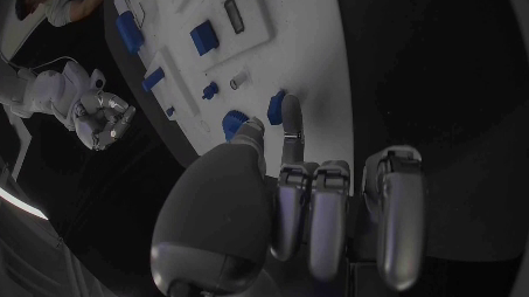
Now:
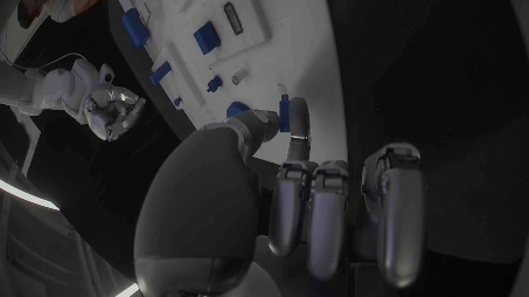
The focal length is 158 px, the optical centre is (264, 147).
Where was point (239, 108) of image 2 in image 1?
[237, 117]
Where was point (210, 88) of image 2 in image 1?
[206, 95]
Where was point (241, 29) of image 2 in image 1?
[242, 28]
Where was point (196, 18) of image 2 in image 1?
[194, 17]
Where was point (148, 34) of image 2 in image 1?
[142, 39]
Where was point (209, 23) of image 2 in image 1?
[207, 22]
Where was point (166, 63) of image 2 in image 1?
[159, 69]
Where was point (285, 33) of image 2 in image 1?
[290, 31]
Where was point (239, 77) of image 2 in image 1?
[238, 82]
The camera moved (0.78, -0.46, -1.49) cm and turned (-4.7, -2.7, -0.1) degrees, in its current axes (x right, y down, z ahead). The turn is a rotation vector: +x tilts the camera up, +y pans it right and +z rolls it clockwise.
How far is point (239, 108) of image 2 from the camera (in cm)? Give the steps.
In image 1: (237, 117)
Lens distortion: too large to triangulate
Depth by eye: about 20.4 cm
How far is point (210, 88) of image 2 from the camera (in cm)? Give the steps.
In image 1: (206, 95)
Lens distortion: too large to triangulate
Depth by eye: about 19.8 cm
